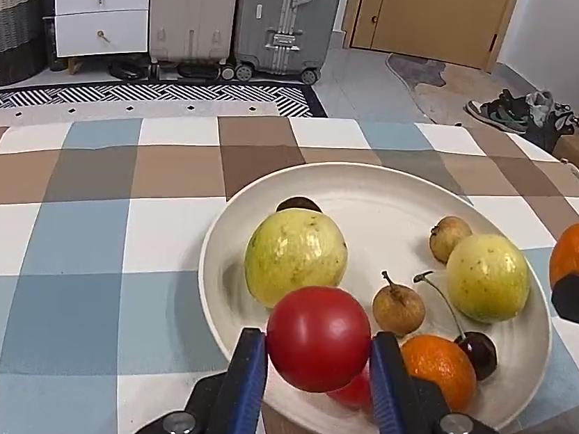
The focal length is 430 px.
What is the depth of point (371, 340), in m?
0.12
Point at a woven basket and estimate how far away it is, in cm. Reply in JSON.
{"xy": [2, 4], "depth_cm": 100.6}
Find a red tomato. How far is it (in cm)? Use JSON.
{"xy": [319, 330], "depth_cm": 11.3}
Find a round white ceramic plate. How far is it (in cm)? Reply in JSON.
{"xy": [385, 211], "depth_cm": 29.1}
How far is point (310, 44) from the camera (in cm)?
141.7
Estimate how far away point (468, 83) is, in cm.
196.5
